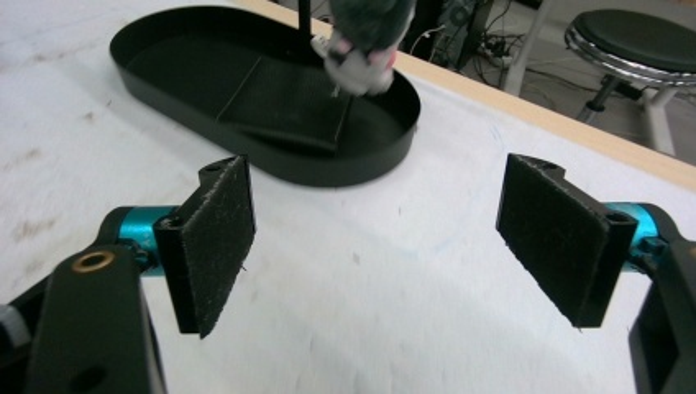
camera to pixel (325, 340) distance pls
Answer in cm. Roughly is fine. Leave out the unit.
19
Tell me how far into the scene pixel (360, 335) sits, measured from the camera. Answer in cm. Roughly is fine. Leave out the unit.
19
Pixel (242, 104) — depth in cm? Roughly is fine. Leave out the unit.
30
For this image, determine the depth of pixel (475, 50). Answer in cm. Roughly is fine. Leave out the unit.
177
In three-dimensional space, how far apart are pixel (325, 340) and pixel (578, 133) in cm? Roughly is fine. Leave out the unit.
30
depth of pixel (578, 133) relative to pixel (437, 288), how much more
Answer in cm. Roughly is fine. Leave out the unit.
12
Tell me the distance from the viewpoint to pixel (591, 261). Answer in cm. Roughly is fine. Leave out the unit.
8
